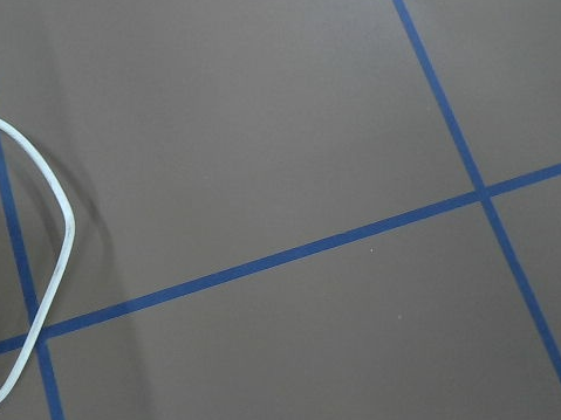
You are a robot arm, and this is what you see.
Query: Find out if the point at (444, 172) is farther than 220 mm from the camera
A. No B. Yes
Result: B
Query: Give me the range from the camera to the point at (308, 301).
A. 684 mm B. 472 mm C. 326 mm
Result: B
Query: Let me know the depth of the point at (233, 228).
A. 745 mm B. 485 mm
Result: B
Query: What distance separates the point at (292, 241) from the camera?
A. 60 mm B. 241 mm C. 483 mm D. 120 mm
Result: C
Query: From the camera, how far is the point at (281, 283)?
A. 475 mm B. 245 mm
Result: A
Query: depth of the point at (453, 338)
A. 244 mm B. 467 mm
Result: B
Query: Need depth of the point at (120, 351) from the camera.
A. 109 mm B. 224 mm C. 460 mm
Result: C
